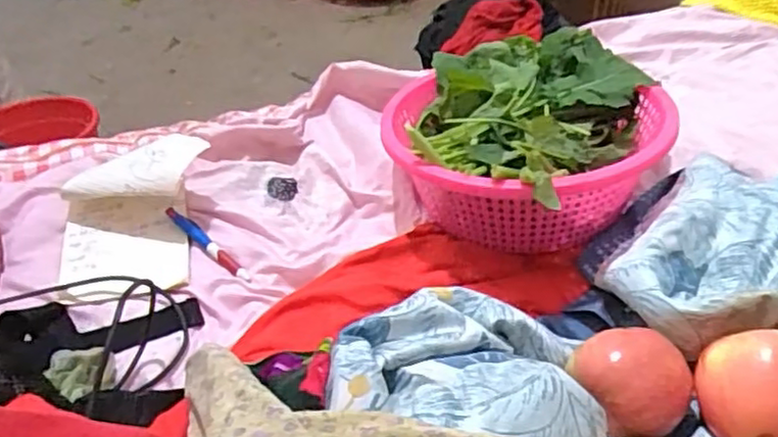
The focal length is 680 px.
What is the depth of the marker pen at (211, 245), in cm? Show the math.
Edge pixels: (168, 208), (245, 280)
True size across the view: about 11.5 cm
Size in the image = sqrt((245 - 168)^2 + (280 - 208)^2) = 105 px
Distance = focal length * true size / size in the image = 680 * 11.5 / 105 = 74.5 cm
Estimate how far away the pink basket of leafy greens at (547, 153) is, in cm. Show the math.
Edge pixels: (380, 133), (678, 133)
True size across the view: about 33.7 cm
Size in the image = 678 - 380 = 298 px
Distance = focal length * true size / size in the image = 680 * 33.7 / 298 = 76.9 cm
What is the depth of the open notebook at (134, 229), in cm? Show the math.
Edge pixels: (166, 135), (165, 289)
True size across the view: about 16.5 cm
Size in the image = sqrt((166 - 165)^2 + (289 - 135)^2) = 154 px
Distance = focal length * true size / size in the image = 680 * 16.5 / 154 = 72.9 cm
